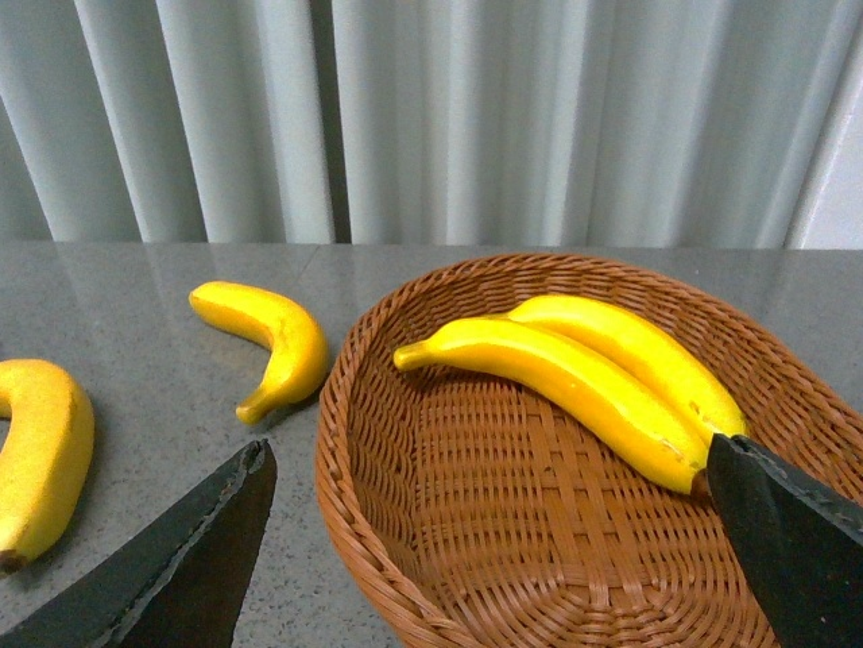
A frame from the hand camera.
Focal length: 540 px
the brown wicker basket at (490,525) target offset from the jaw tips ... right by 2.1 centimeters; down by 15.3 centimeters; forward by 11.1 centimeters
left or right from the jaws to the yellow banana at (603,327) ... right
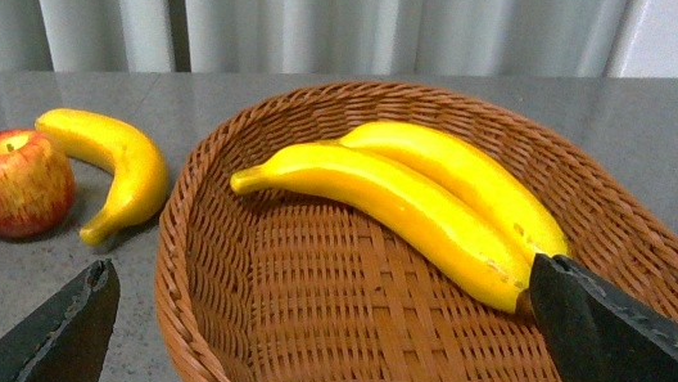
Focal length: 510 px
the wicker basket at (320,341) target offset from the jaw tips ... right by 1.9 centimeters; down by 15.1 centimeters; forward by 10.9 centimeters
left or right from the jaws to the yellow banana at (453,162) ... right
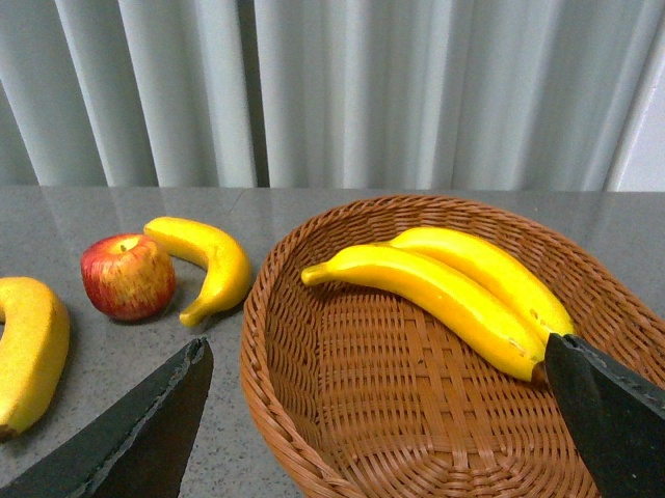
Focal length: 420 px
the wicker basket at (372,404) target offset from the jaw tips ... right by 1.7 centimeters; down by 15.2 centimeters; forward by 11.0 centimeters
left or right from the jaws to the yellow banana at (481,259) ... right
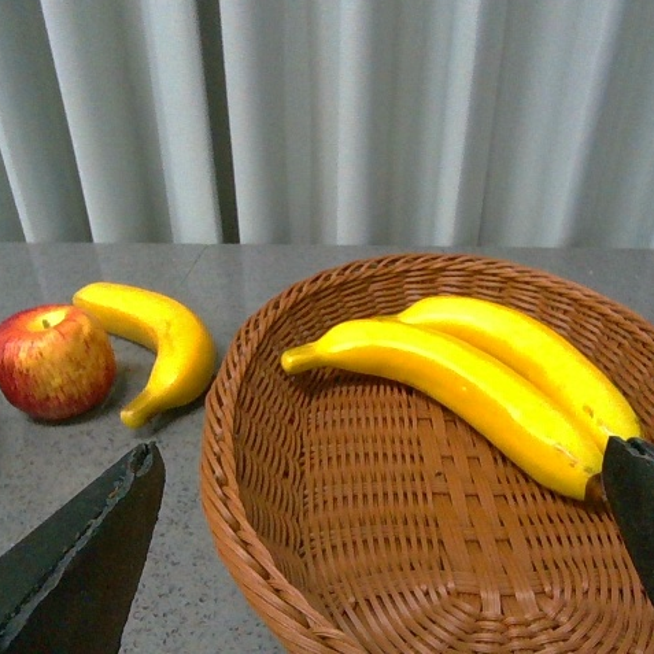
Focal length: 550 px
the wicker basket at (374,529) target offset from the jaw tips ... right by 1.7 centimeters; down by 15.2 centimeters; forward by 11.0 centimeters
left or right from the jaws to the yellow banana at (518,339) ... right
